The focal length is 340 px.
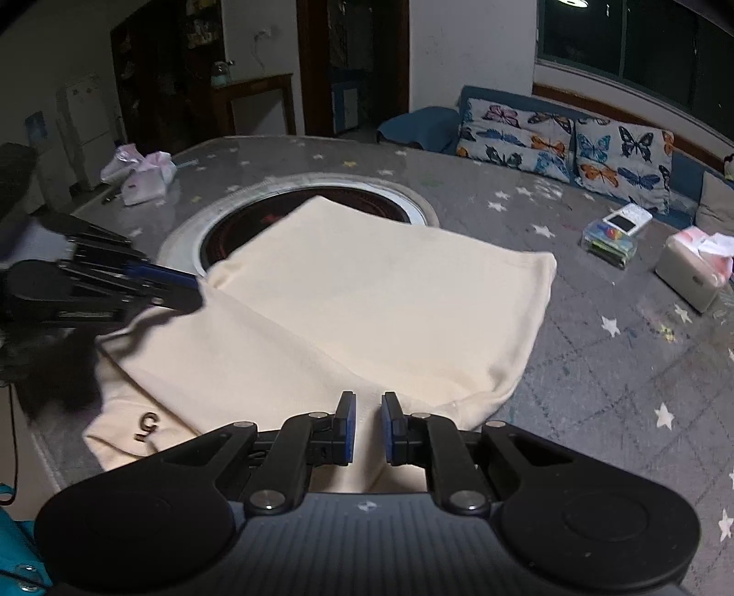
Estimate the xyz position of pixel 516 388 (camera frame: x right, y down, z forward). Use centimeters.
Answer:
(9.6, 4.6, 20.1)

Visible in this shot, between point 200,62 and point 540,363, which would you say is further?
point 200,62

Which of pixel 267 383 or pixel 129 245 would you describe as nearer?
pixel 267 383

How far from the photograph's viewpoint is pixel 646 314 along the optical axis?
0.247 metres

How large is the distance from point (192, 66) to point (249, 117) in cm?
103.6

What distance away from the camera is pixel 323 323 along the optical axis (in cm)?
24.4

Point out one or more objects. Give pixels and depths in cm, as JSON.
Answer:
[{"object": "inset", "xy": [239, 225], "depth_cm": 38.2}]

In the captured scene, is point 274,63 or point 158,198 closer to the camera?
point 158,198

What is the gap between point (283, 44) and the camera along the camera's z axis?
6.249ft

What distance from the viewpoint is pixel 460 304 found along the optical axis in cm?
25.4

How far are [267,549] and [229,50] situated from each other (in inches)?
128.28

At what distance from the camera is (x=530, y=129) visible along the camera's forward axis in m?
1.448

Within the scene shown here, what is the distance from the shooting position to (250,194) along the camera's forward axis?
0.447 m

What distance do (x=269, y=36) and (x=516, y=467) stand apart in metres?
2.951

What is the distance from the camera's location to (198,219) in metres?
0.400

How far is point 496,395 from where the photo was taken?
185 mm

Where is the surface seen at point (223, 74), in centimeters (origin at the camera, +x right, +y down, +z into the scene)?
(-115.3, -196.7, 206.0)

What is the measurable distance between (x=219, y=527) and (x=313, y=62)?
2.786 metres
